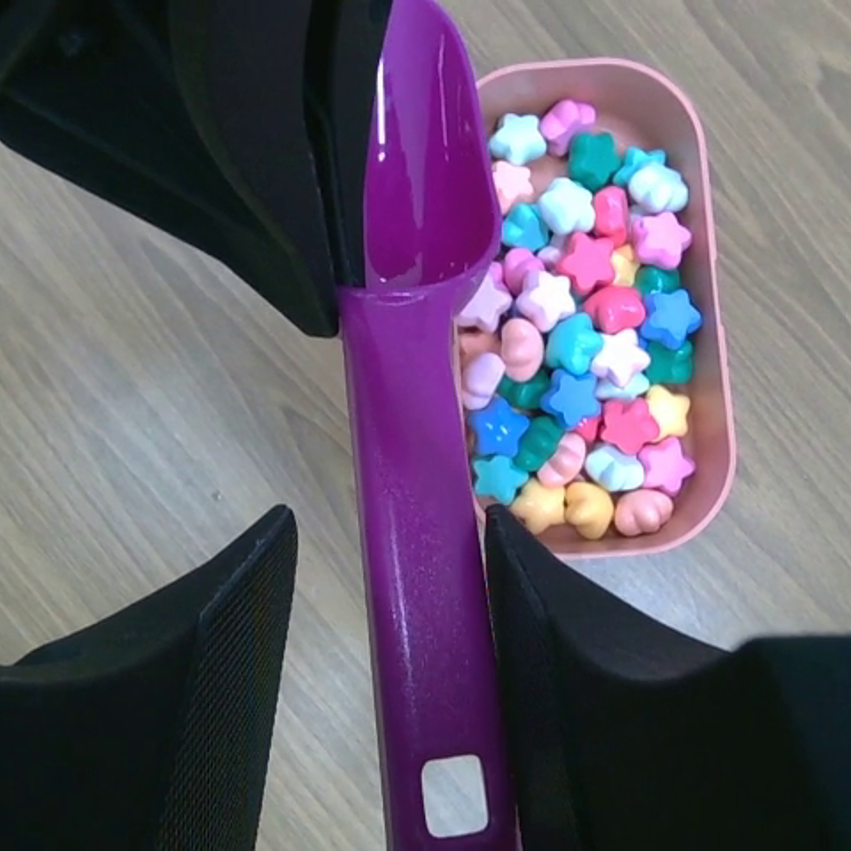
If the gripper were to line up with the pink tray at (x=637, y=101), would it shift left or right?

Right.

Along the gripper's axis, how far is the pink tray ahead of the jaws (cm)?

Approx. 20.0 cm.

